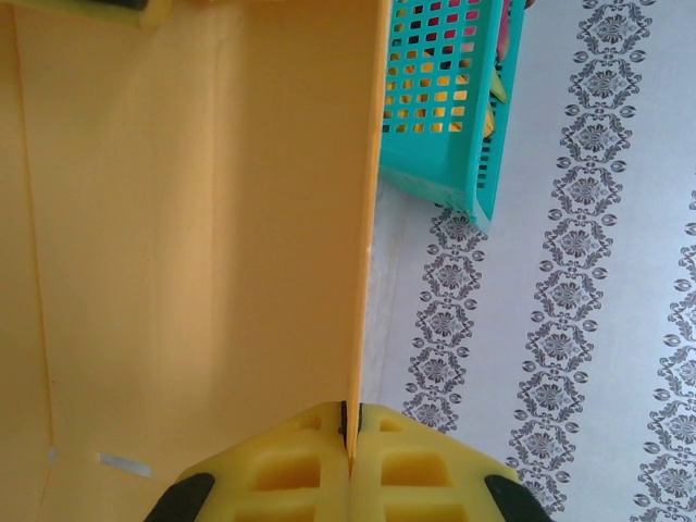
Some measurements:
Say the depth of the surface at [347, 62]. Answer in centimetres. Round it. About 11 cm
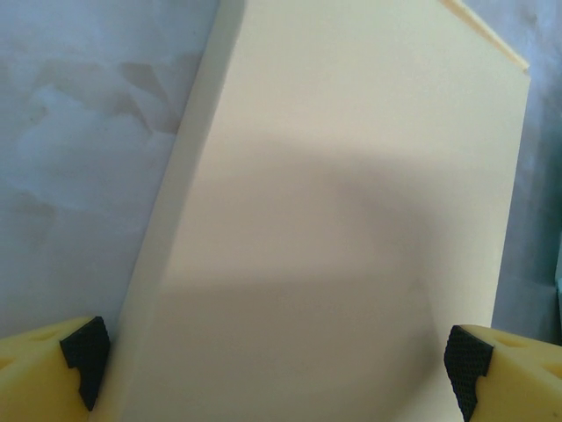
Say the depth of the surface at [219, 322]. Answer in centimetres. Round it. About 10 cm
